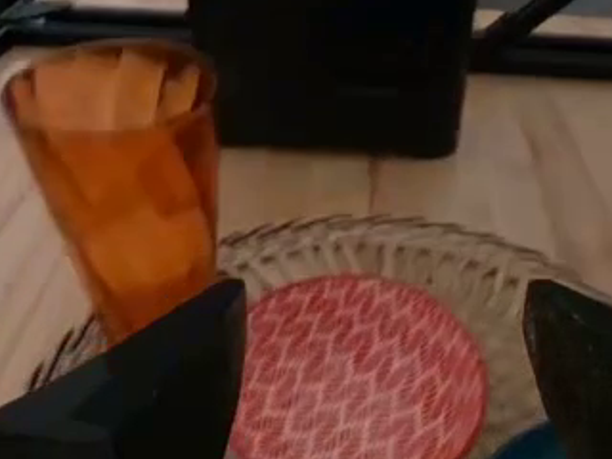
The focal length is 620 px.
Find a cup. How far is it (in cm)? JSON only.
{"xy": [117, 180], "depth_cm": 24.3}
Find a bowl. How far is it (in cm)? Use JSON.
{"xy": [347, 391], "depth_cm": 26.8}
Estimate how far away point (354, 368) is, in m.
0.28
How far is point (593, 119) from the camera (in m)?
0.59
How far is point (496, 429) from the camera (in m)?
0.32
